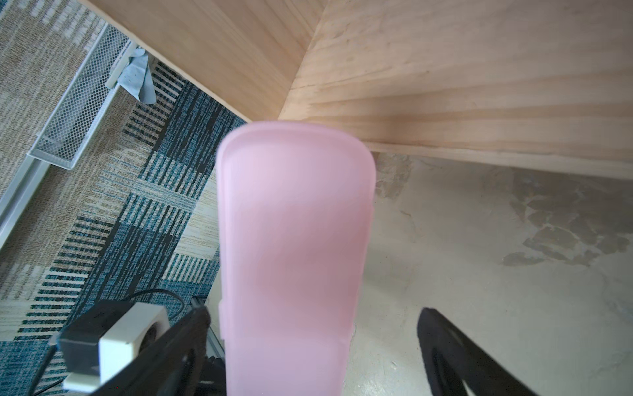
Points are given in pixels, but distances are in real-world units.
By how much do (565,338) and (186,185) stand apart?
70.0cm

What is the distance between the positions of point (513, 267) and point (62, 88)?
2.465ft

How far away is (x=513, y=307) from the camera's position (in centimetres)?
23.7

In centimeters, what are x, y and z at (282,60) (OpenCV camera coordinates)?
(-3.2, -13.7, 24.1)

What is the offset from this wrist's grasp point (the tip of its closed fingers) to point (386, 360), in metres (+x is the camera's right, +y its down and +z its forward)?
(0.097, 0.152, 0.199)

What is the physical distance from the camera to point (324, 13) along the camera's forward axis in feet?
0.854

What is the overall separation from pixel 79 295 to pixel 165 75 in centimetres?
49.4

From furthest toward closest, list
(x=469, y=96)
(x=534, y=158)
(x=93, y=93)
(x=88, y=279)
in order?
(x=88, y=279) → (x=93, y=93) → (x=469, y=96) → (x=534, y=158)

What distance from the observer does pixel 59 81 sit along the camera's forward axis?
0.406 metres

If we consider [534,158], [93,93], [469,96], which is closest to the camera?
[534,158]

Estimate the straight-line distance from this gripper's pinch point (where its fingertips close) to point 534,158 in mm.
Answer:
121

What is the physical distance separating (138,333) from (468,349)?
0.166m

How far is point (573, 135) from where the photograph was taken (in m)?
0.094

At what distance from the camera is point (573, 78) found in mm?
101

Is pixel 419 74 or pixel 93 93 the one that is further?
pixel 93 93

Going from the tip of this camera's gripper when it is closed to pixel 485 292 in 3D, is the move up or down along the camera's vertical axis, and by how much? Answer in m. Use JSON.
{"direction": "down", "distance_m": 0.053}

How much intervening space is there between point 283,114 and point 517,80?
0.195 m

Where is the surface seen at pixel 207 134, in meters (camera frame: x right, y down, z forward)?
(-0.282, -0.153, 0.595)

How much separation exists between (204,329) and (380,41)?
0.734 feet

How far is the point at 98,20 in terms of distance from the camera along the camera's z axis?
421mm

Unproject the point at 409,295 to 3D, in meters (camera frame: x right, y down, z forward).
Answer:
(0.132, 0.126, 0.302)

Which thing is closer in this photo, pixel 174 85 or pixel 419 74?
pixel 419 74

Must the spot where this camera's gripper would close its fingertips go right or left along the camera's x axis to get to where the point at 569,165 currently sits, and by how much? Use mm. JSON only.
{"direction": "right", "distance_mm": 110}

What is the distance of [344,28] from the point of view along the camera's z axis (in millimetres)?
227

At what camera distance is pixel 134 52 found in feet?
1.280

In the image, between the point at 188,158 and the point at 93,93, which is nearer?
the point at 93,93

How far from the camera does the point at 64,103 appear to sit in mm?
396
